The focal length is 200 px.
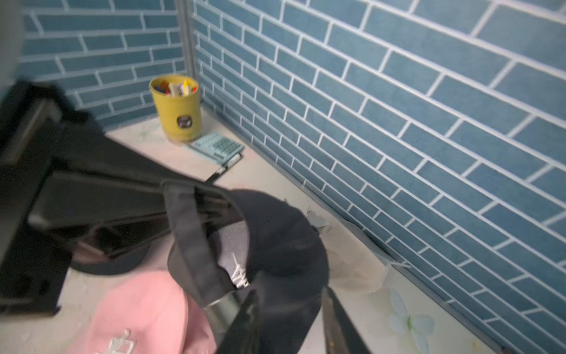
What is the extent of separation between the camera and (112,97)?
631 millimetres

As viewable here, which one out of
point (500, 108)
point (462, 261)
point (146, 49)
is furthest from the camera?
point (146, 49)

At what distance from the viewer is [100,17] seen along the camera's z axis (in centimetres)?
51.7

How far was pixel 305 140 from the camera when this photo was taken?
56.1 cm

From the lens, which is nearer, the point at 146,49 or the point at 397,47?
the point at 397,47

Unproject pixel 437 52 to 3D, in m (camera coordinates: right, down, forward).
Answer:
(0.240, -0.194, 0.314)

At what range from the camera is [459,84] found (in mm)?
314

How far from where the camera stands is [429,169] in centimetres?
39.2

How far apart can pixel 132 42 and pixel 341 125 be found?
66.0 centimetres

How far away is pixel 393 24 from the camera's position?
33.2cm

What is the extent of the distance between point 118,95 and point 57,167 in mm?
756

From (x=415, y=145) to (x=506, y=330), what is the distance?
429mm

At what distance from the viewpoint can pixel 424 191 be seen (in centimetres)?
41.6

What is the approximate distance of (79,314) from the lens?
334 mm

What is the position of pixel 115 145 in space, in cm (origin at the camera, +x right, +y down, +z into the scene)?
(-8.5, -1.8, 9.9)

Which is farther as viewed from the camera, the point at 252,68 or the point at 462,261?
the point at 252,68

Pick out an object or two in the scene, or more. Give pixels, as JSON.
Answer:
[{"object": "metal buckle", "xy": [220, 307]}]

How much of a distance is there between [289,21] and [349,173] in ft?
1.175
